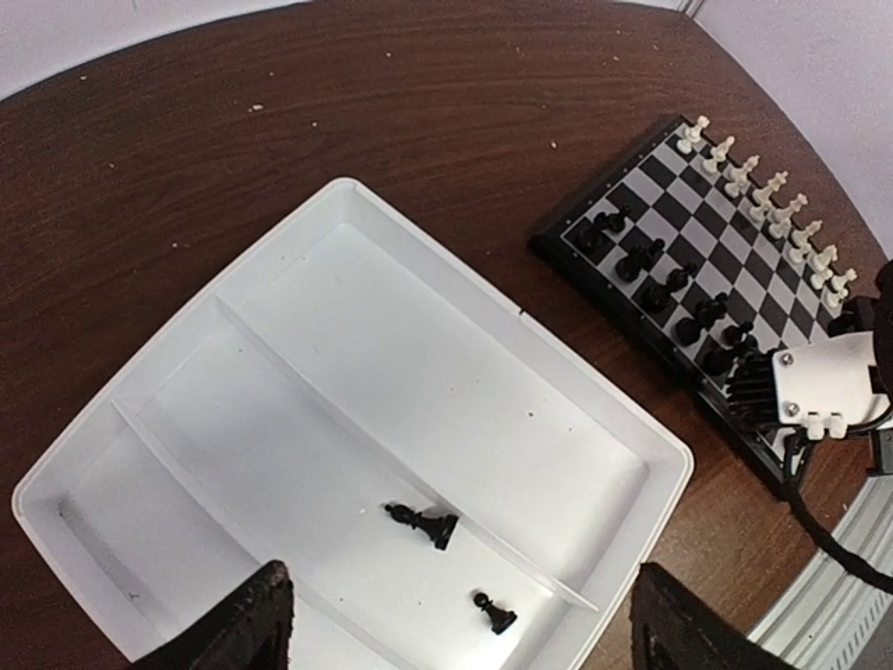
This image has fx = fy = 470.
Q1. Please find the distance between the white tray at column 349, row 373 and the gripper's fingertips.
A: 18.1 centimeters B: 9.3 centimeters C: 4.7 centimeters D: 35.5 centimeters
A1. A

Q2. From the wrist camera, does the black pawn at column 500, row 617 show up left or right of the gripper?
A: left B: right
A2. B

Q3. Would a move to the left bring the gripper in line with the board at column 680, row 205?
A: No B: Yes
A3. A

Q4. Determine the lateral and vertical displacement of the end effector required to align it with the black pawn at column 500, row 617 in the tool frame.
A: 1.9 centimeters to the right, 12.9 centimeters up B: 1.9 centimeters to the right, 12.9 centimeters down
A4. B

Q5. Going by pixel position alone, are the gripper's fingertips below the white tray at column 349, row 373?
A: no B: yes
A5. B

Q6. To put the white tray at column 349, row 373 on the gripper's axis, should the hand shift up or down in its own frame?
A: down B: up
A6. A

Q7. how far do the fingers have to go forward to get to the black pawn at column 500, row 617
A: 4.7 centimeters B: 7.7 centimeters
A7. B

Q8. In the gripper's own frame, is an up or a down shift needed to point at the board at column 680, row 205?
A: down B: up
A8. B

